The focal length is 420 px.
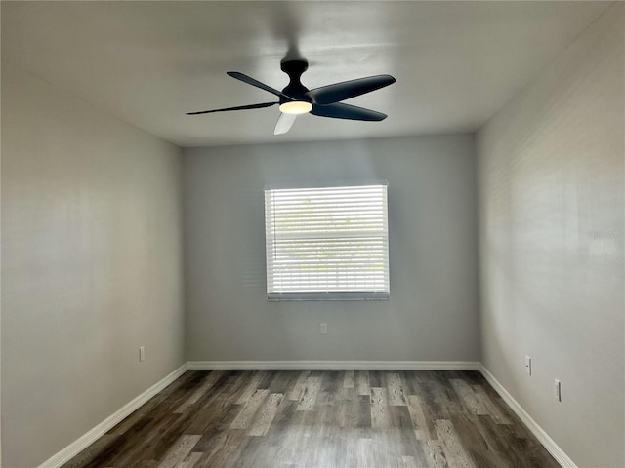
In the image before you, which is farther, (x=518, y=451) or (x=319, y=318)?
(x=319, y=318)

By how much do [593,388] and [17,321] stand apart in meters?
3.13

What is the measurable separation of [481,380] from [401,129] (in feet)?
8.27

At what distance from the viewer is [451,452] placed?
8.75 ft

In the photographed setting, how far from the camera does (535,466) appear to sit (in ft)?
8.17

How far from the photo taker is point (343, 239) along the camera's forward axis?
4461 mm

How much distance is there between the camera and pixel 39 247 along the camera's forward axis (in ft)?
8.36

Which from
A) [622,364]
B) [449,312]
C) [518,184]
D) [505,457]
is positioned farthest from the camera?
[449,312]

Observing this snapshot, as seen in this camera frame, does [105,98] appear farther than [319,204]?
No

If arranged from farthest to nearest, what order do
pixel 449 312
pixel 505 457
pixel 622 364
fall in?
pixel 449 312, pixel 505 457, pixel 622 364

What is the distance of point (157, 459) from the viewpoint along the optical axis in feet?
8.79

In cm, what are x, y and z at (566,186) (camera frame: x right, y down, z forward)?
(145, -27, 240)

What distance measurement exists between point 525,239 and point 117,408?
3340 mm

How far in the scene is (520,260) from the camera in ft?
10.2

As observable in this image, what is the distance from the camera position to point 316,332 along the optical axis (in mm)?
4496

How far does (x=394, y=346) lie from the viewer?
4.39 m

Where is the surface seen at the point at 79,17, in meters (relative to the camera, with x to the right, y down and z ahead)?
(-1.05, -0.98, 1.89)

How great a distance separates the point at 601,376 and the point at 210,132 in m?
3.51

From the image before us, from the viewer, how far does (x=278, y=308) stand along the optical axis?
4547 millimetres

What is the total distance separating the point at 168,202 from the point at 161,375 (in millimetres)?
1717

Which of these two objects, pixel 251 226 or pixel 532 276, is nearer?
pixel 532 276

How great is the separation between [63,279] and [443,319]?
135 inches

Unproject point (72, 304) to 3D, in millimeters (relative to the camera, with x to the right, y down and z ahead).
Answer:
(-1613, 476, 2824)
